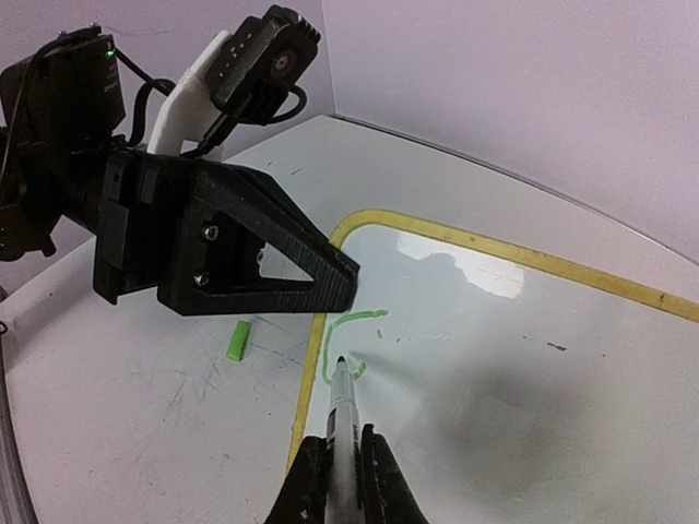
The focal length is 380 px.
Prompt: How far is the point at column 155, row 456 from me, looking through this camera?
1: 18.0 centimetres
2: 26.1 centimetres
Response: 2

Prompt: How far is the point at column 423, row 281 from me, looking through this camera?
1: 13.3 centimetres
2: 6.9 centimetres
Response: 1

Prompt: How far is the point at column 138, row 349 from me, looking through this camera?
1: 97.9 centimetres
2: 34.7 centimetres
3: 58.3 centimetres
4: 20.7 centimetres
Response: 2

Prompt: How far is the point at column 658, row 355 from me, looking through this camera?
1: 28.0 centimetres
2: 49.2 centimetres
3: 9.1 centimetres
4: 16.0 centimetres
Response: 3

Prompt: How far is the point at column 411, row 56 from me, looking through this camera?
1: 26.8 centimetres
2: 56.6 centimetres
3: 12.7 centimetres
4: 119.5 centimetres
Response: 2

Prompt: How far is the point at column 131, row 272 from me, looking through this camera?
1: 1.7 centimetres
2: 7.1 centimetres
3: 14.3 centimetres
4: 3.5 centimetres
Response: 3

Prompt: Checking: how far is the point at column 469, row 481 from my camera right now?
1: 1.7 centimetres
2: 3.4 centimetres
3: 13.3 centimetres
4: 6.8 centimetres
Response: 3

Prompt: Any idea how far the point at column 131, row 272 is from the point at column 658, row 355?
1: 97.1 centimetres
2: 212.7 centimetres
3: 44.3 centimetres
4: 20.2 centimetres
Response: 4

